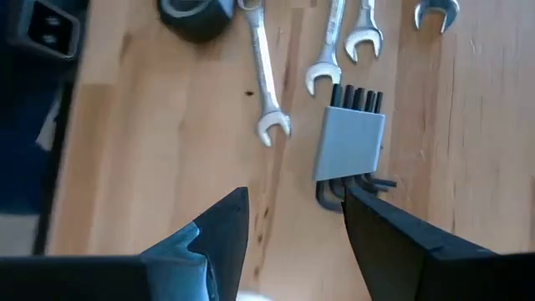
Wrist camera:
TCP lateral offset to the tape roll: left by 7.3cm
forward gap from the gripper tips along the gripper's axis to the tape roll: 14.8cm
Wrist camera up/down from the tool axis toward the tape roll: up
